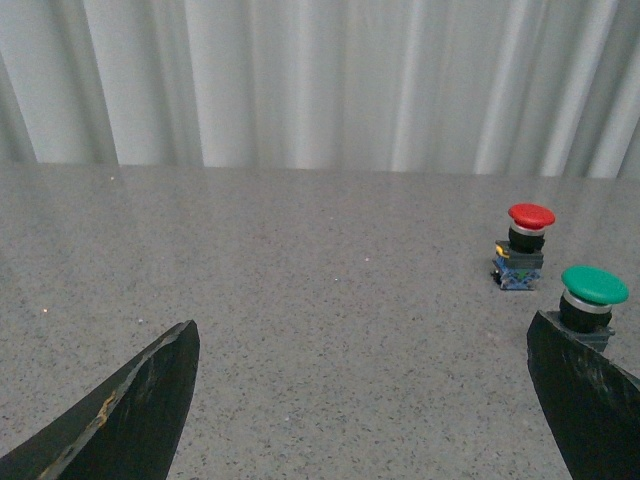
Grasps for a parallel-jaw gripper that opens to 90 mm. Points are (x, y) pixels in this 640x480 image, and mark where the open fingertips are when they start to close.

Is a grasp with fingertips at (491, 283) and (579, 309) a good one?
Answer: No

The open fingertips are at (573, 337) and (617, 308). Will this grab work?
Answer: Yes

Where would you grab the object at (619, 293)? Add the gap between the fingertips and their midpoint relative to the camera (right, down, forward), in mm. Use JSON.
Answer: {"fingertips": [[535, 297], [634, 334]], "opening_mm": 61, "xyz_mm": [183, 48, 276]}

